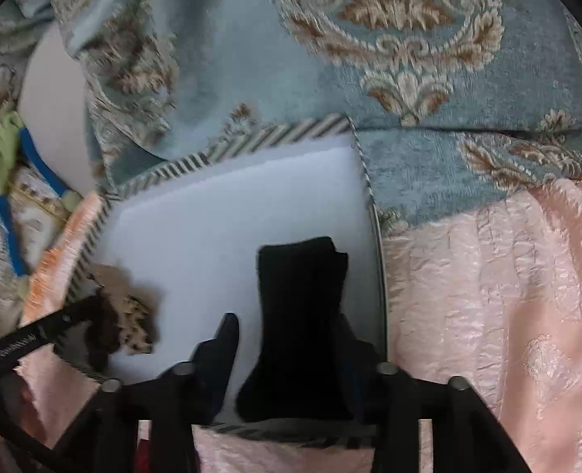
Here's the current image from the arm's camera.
Input: Which sits in front relative to the camera, the point at (234, 445) or the point at (275, 238)?
Output: the point at (234, 445)
Input: Tell me: the point at (361, 296) or the point at (78, 355), which is nearer the camera?
Output: the point at (361, 296)
Input: camera to the point at (109, 356) distance pls
Output: 17.5 centimetres
Input: 50 centimetres: is the point at (244, 43) farther than that from the camera? (Y/N)
Output: N
Input: The point at (425, 103) to the point at (361, 296), how far?
Output: 17.3 centimetres
